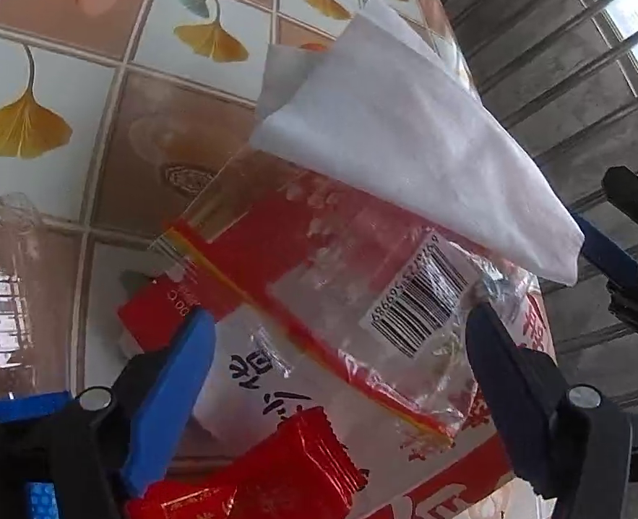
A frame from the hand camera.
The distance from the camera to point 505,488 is 26.5 cm.
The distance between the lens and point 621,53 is 76.9 cm.
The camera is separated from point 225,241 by 15.8 cm.
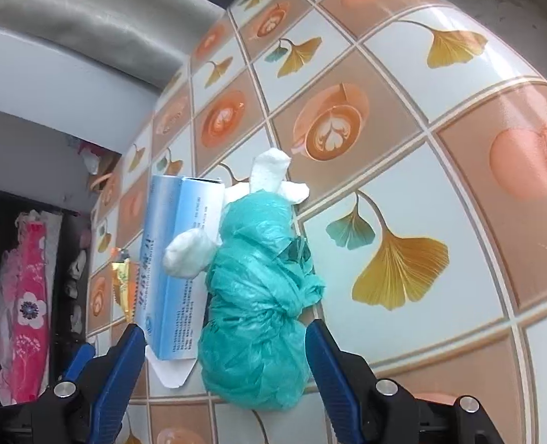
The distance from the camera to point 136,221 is 36.8 cm.
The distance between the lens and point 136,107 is 85.2 cm.
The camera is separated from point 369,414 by 6.7 cm.
